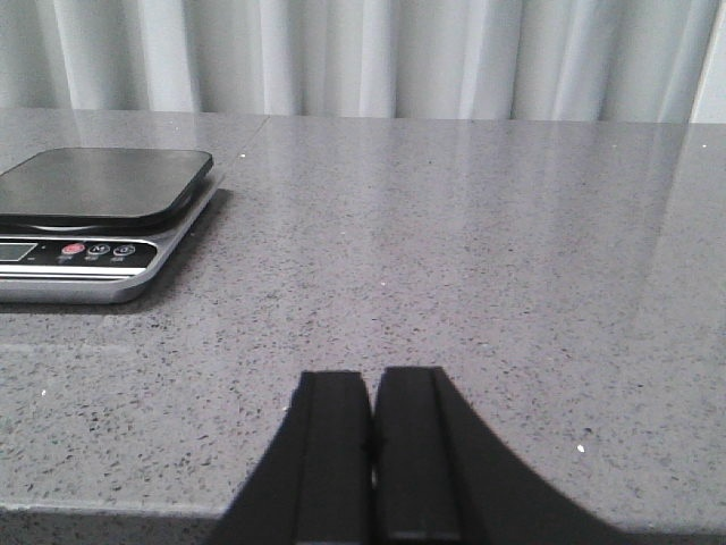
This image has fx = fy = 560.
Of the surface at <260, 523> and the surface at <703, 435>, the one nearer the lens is the surface at <260, 523>.
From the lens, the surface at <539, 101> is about 75.7 centimeters away.
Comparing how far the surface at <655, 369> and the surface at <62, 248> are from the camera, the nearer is the surface at <655, 369>.
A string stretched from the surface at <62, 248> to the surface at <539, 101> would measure 63.2 centimeters.
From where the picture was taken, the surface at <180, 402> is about 24.3 centimeters away.
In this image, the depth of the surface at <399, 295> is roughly 32.7 centimeters.
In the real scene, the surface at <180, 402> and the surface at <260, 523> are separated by 19.2 centimeters, point to point.
